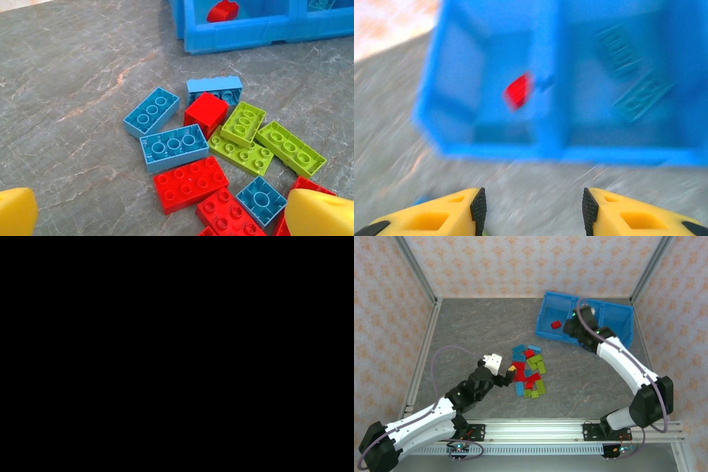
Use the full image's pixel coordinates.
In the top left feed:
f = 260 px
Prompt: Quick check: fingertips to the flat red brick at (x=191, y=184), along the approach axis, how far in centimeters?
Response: 11.4 cm

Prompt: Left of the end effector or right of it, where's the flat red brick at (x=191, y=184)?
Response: right

